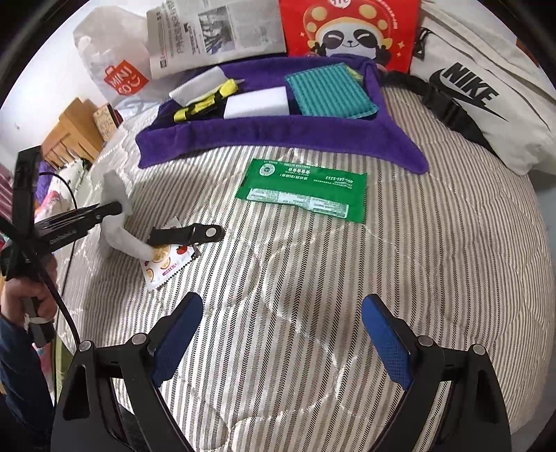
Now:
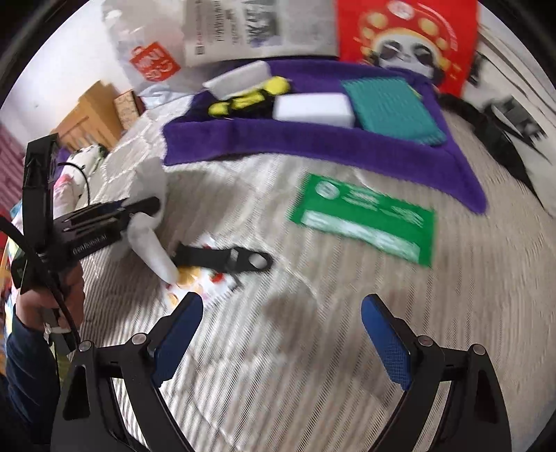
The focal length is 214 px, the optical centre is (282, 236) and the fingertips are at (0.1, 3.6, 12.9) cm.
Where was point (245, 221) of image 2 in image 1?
[202, 203]
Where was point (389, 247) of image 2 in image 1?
[321, 209]
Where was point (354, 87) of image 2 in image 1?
[295, 79]
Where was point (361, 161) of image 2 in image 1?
[299, 142]
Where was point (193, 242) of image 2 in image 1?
[163, 226]
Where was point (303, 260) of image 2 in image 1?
[247, 228]
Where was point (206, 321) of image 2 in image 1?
[173, 285]
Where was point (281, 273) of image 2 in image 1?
[229, 239]
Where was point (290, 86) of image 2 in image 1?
[238, 87]
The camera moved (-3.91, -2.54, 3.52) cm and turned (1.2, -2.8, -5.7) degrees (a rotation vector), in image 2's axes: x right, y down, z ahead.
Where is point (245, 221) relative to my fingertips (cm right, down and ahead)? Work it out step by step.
Same point in image 1: (202, 203)
Lens distortion: too large to triangulate
Depth by eye ≈ 18.9 cm
Right of the camera = (x − centre x) × depth / focal length = (245 − 282) × 18.9 / 214 = -3.3 cm
Down from the camera = (y − centre y) × depth / focal length = (221 − 236) × 18.9 / 214 = -1.3 cm
From the fingertips = (right, down, depth) − fingertips = (-3.3, -1.3, 18.9) − (0.1, 3.6, 12.9) = (-3.4, -4.9, 6.0) cm
Would the fingertips close on that exact spot? no
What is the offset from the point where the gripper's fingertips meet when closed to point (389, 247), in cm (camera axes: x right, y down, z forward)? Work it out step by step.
Same point in image 1: (321, 209)
Lens distortion: too large to triangulate
Depth by eye ≈ 15.6 cm
Right of the camera ≈ 8.6 cm
Down from the camera ≈ 0.9 cm
From the fingertips = (right, down, depth) − fingertips = (8.6, 0.9, 15.6) − (0.1, 3.6, 12.9) = (8.5, -2.7, 2.7) cm
Would the fingertips close on that exact spot? no
